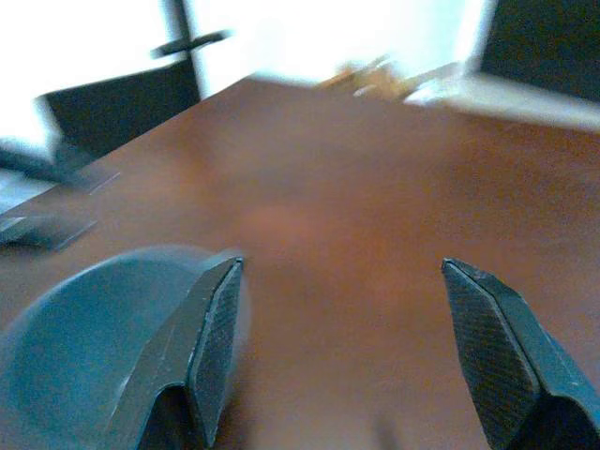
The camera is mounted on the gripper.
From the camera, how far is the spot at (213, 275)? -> approx. 94mm
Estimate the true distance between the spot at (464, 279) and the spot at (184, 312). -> approx. 67mm
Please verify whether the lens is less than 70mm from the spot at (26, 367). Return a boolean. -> false
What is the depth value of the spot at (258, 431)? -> approx. 192mm
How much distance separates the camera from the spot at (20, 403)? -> approx. 153mm
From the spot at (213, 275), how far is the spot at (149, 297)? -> approx. 137mm
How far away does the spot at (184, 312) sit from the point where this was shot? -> approx. 81mm
